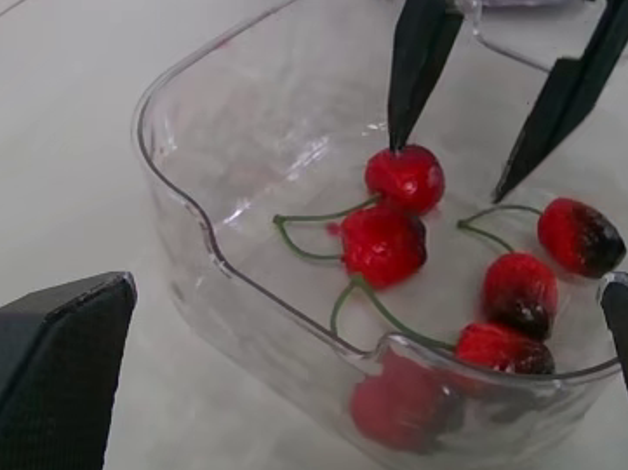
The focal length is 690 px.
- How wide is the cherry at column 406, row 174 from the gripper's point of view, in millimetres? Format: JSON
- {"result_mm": 31}
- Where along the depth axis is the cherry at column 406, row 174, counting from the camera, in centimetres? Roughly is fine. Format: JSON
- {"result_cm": 26}
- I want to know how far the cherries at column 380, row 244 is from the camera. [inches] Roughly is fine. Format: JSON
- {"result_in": 9}
